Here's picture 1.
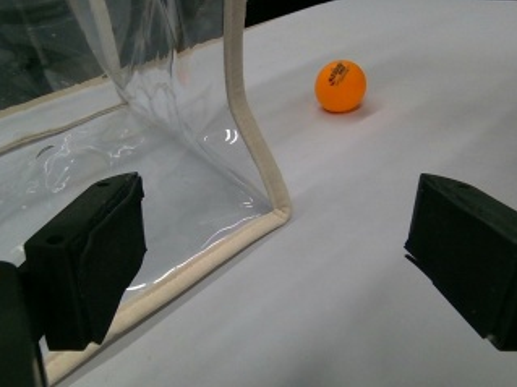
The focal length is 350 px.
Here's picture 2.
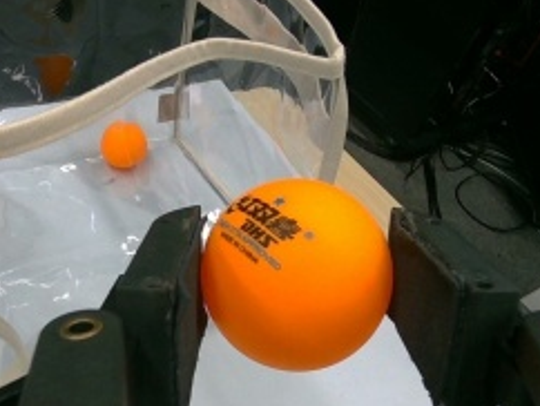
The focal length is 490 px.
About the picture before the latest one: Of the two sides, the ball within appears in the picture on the right.
